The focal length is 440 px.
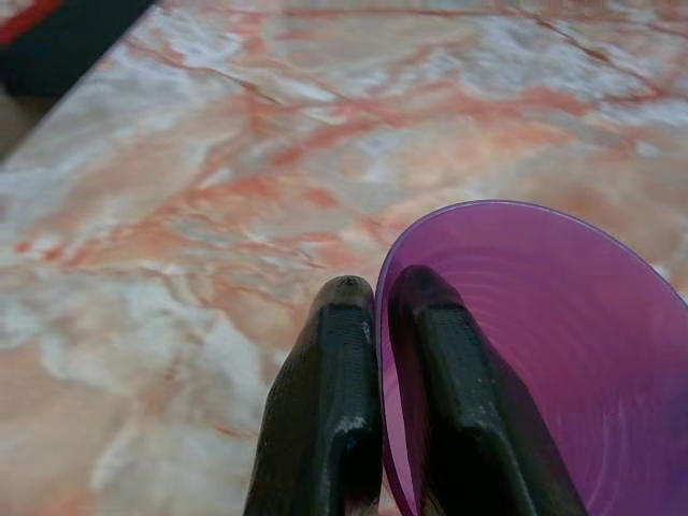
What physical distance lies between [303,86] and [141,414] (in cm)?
32.8

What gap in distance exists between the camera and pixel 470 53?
1.573ft

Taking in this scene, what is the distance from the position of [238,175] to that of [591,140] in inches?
11.61

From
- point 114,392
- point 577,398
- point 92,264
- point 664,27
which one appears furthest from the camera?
point 664,27

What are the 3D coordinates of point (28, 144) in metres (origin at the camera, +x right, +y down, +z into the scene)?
(-0.260, -0.094, 0.356)

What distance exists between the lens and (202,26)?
1.710 ft

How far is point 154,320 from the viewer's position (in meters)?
0.244

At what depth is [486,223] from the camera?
0.123 m

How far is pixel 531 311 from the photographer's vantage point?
0.129 meters

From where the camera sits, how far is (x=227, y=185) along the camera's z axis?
0.324 metres

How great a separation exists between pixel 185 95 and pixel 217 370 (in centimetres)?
29.5

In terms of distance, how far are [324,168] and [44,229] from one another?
197 millimetres

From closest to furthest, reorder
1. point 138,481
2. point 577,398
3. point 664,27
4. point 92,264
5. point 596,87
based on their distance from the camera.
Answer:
point 577,398, point 138,481, point 92,264, point 596,87, point 664,27

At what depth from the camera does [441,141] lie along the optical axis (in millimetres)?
364

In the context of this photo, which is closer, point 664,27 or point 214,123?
point 214,123

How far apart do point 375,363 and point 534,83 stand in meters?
0.455

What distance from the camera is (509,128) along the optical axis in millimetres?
378

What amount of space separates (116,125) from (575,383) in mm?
396

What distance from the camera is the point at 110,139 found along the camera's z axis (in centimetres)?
36.2

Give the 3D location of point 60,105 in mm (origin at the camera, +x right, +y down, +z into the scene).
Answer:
(-261, -140, 396)

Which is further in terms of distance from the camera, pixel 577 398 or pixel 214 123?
pixel 214 123

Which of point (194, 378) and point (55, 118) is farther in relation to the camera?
point (55, 118)

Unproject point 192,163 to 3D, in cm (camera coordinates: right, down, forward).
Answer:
(-12.0, -7.4, 34.0)
